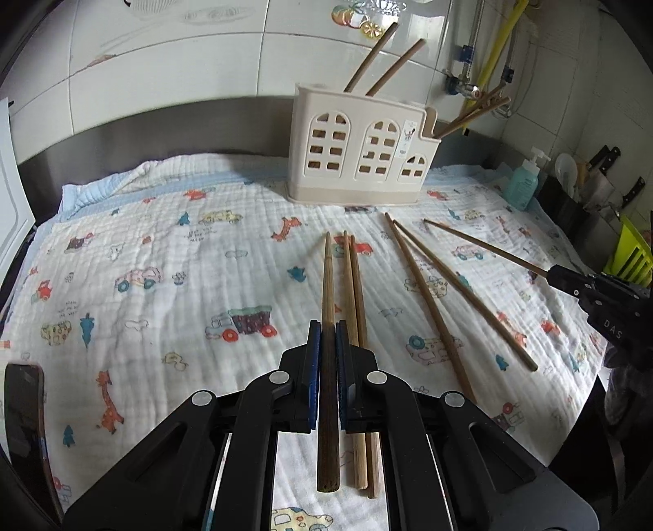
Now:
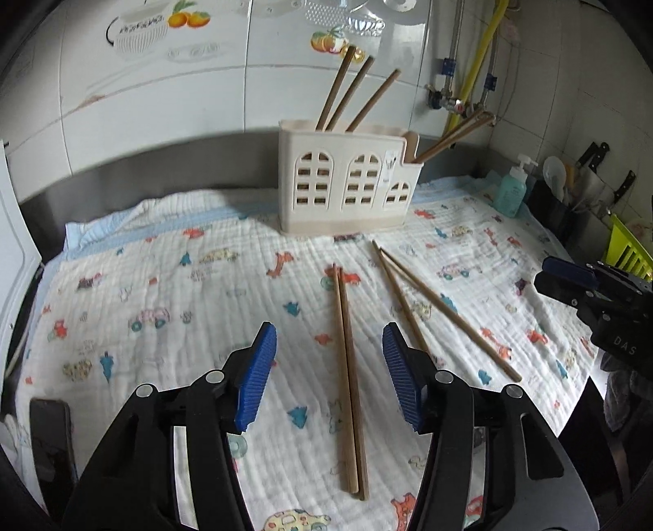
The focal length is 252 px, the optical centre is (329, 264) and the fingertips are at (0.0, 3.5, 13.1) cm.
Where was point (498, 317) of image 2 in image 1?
[513, 302]
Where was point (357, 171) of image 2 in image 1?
[374, 138]
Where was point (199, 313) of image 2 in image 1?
[193, 275]
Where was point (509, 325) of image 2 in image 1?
[524, 312]
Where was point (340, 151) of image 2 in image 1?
[359, 115]
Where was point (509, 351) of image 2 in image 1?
[524, 338]
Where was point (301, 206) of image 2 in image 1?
[313, 171]
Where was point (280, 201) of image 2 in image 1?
[290, 166]
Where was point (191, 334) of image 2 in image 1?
[182, 296]
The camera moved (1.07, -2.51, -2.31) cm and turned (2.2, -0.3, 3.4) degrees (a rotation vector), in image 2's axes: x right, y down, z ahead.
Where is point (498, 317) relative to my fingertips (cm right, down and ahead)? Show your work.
In image 1: (513, 302)
Lens distortion: too large to triangulate
Depth ≈ 26.2 cm
Right of the camera ≈ 21.4 cm
Down from the camera ≈ 6.7 cm
From the fingertips = (right, down, depth) - fingertips = (21.4, 6.7, 26.2) - (0.0, 3.5, 13.1) = (21.4, 3.2, 13.1) cm
Is that point where the fingertips would close? no
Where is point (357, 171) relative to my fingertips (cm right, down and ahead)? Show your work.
In image 1: (374, 138)
Lens distortion: too large to triangulate
Depth ≈ 28.8 cm
Right of the camera ≈ 3.3 cm
Down from the camera ≈ -11.1 cm
From the fingertips = (right, down, depth) - fingertips = (3.3, -11.1, 28.8) - (0.0, 3.5, 13.1) = (3.3, -14.6, 15.7) cm
Is that point where the fingertips would close? no
